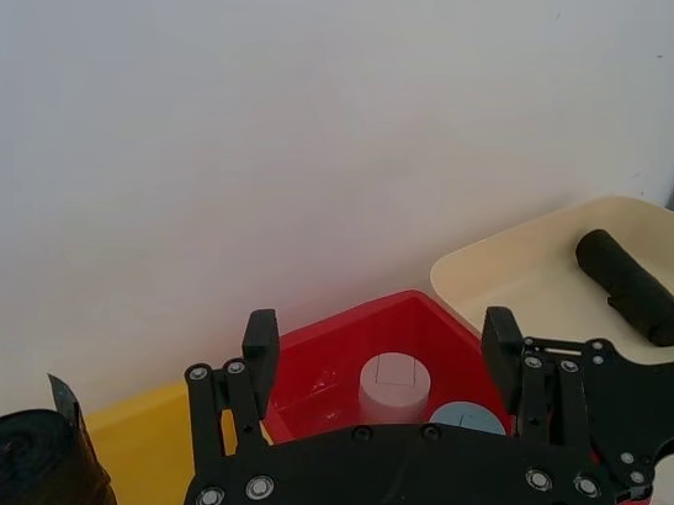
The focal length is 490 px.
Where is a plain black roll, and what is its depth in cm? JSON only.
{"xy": [632, 287], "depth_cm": 52.8}
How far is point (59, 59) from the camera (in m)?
0.267
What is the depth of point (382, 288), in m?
0.520
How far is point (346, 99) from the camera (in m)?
0.380
